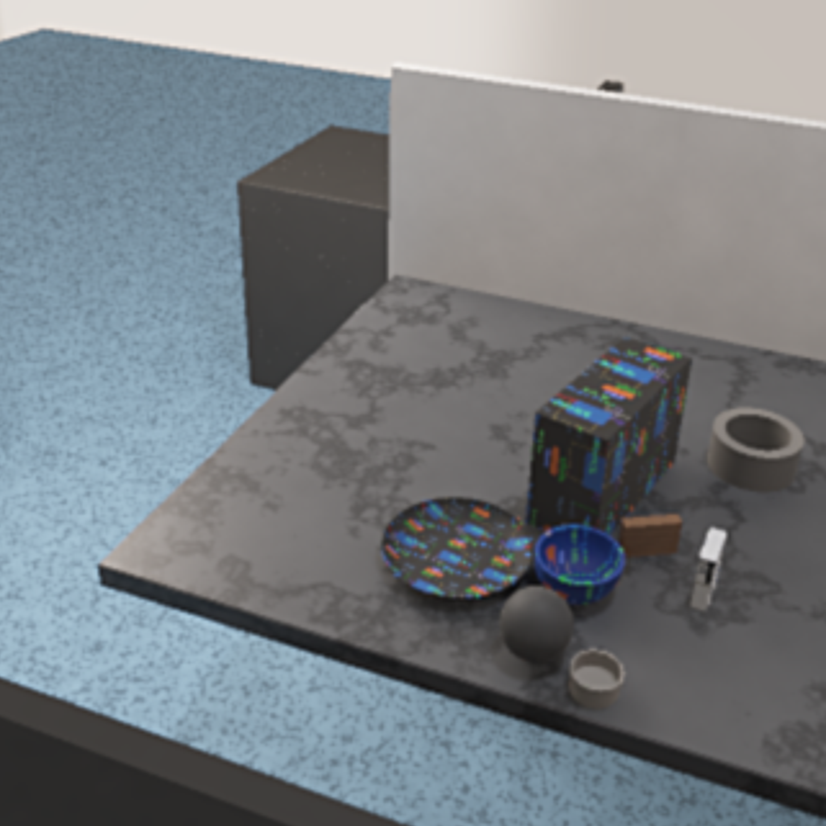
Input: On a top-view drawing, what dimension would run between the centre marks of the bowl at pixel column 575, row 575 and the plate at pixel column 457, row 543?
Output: 12.4 cm
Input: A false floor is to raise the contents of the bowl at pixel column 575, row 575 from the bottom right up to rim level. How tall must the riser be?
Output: 4.1 cm
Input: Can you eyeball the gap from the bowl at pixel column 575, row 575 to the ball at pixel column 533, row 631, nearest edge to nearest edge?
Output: 2.3 cm
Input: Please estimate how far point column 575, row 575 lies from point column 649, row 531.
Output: 8.9 cm
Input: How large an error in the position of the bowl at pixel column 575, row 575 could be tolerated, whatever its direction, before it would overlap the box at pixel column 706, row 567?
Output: 6.9 cm
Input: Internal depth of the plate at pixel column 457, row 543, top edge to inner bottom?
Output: 1.6 cm
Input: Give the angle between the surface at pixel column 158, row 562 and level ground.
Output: 0 deg
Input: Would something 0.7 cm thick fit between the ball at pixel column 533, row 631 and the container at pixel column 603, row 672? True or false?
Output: true
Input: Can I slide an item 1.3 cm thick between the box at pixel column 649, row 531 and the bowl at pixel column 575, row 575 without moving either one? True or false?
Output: true
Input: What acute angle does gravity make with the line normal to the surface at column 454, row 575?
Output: 0 deg
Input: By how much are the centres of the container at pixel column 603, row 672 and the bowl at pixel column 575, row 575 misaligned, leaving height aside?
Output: 12.9 cm
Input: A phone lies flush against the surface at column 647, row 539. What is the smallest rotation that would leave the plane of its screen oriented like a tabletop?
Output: 89 deg
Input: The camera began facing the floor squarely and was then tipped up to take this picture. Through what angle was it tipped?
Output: 57 deg
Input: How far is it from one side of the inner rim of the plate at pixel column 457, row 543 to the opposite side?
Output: 15.1 cm
